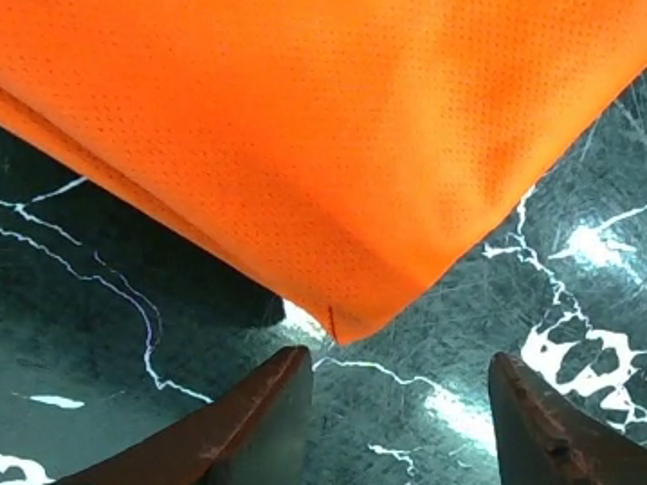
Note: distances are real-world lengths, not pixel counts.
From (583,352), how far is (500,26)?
0.344ft

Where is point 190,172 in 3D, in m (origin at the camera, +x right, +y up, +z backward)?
(-0.023, 0.012, -0.127)

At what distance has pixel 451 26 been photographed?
0.125 meters

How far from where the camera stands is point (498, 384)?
13.7cm

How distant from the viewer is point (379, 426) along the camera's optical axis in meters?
0.182

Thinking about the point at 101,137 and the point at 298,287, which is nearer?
the point at 101,137

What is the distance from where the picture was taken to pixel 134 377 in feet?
0.517

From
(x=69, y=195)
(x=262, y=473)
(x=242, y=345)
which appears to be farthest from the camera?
(x=242, y=345)

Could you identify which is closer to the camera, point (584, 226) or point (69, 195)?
point (69, 195)

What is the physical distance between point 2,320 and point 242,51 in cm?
7.2

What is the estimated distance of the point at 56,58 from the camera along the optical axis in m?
0.115

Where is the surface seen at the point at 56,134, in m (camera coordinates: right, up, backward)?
(-0.044, 0.018, -0.125)

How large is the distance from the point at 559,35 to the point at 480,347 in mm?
84

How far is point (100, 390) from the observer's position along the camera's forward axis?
156 mm

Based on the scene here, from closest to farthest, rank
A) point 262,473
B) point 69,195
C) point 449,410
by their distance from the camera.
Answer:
point 262,473 < point 69,195 < point 449,410

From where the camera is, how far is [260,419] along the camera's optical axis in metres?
0.105

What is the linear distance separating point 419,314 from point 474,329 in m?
0.017

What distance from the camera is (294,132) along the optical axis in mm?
127

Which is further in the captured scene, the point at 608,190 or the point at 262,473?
the point at 608,190

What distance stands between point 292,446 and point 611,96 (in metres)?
0.094

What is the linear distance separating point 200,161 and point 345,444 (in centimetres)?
9.1

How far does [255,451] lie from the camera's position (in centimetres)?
10.1

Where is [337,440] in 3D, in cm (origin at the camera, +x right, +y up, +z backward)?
(0.4, -5.1, -18.1)
